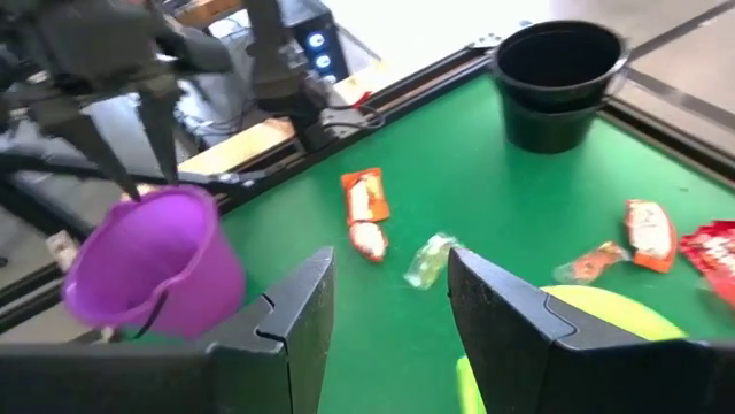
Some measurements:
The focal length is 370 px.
Moving straight along its axis, the tool tip reaches the level of the orange-edged candy packet seen at x=651, y=231 after 25 centimetres.
To center on the orange-edged candy packet seen at x=651, y=231, the arm must translate right.
